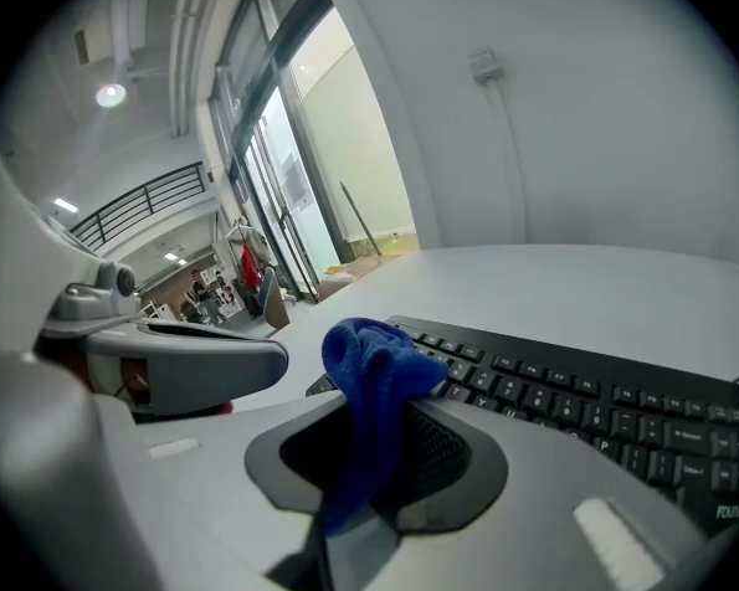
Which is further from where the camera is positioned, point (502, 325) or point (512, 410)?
point (502, 325)

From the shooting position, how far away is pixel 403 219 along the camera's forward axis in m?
1.14

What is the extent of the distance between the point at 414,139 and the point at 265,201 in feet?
8.87

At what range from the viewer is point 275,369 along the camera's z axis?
0.10 m

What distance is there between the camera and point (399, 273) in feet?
1.45

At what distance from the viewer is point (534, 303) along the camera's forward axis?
179mm

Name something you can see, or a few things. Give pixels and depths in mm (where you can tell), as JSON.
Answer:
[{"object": "keyboard", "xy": [601, 402]}, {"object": "cloth", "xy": [368, 370], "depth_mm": 90}]

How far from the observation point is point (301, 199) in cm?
172.8

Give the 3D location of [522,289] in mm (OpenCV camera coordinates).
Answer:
(210, -8, 212)

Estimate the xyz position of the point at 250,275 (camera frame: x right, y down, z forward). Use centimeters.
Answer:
(-182.5, -31.5, 261.6)

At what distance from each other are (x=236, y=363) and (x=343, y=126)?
151.3 cm

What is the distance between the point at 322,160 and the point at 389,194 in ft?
2.35

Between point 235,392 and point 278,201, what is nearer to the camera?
point 235,392

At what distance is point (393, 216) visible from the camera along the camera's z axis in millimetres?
1179

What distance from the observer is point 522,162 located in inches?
13.81

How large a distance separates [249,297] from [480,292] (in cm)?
383.1

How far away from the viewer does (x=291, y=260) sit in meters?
2.76

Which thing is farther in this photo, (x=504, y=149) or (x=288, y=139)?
(x=288, y=139)
